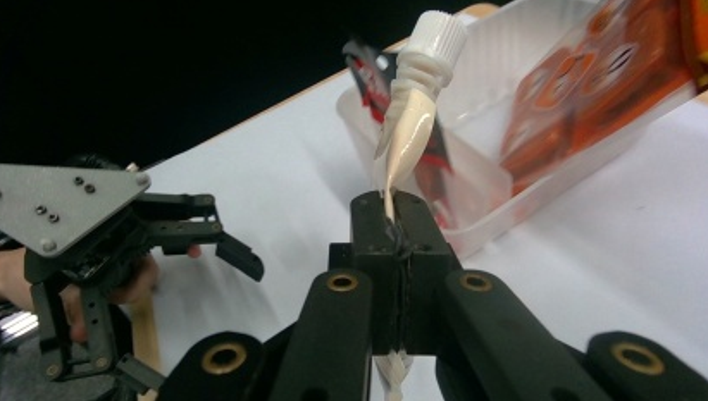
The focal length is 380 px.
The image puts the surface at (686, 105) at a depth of 12.9 inches.
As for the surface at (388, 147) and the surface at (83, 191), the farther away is the surface at (83, 191).
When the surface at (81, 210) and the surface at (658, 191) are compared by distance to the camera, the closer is the surface at (81, 210).
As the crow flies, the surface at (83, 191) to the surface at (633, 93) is 12.1 inches.
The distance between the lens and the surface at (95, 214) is 8.0 inches.
